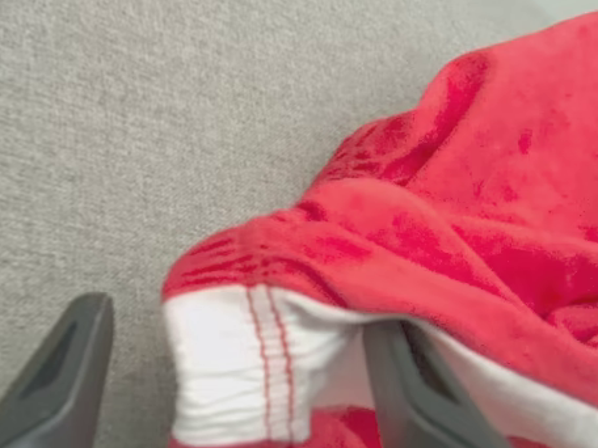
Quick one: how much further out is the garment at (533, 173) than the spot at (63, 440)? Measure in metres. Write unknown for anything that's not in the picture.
0.138 m
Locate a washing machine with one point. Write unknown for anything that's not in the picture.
unknown
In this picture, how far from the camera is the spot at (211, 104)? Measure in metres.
0.190 m
